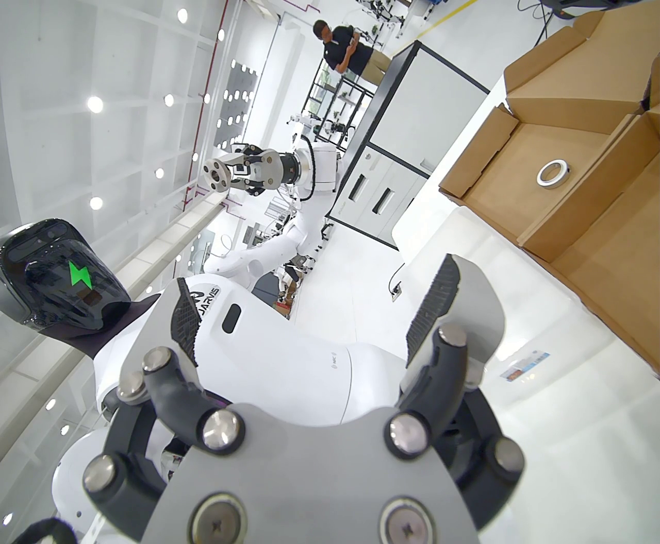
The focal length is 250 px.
What is the direct line distance between pixel (171, 86) and the hub @ (215, 173), in m? Use a full sentence. Answer: The 3D distance between pixel (171, 86) and the hub @ (215, 173) comes to 6.55 m.
Which has the larger depth value, pixel (275, 277) or the hub @ (215, 173)? Use a full sentence. Answer: Of the pair pixel (275, 277) and the hub @ (215, 173), the one farther out is pixel (275, 277).
From the camera, how far is pixel (82, 330), in m? Use a full sentence. Answer: The photo places pixel (82, 330) at a depth of 0.43 m.
